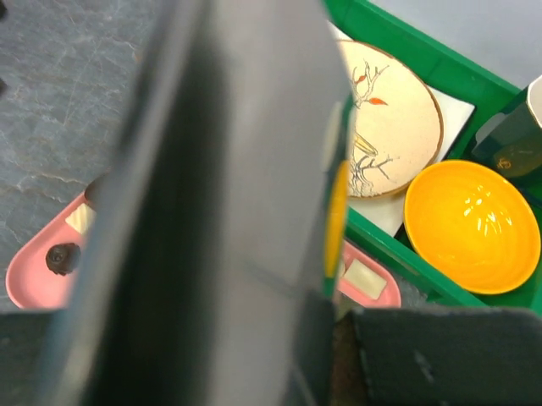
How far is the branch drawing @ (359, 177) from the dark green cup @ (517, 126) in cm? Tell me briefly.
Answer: Somewhere around 14.1 cm.
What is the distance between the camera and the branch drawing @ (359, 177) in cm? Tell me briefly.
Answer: About 33.5 cm from the camera.
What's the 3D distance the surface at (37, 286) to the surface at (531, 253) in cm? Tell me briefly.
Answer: Estimated: 43.9 cm.
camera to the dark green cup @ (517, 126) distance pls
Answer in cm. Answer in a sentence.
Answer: It's roughly 28.7 cm from the lens.
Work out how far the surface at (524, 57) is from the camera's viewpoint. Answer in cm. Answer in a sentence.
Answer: I'd say 39.1 cm.
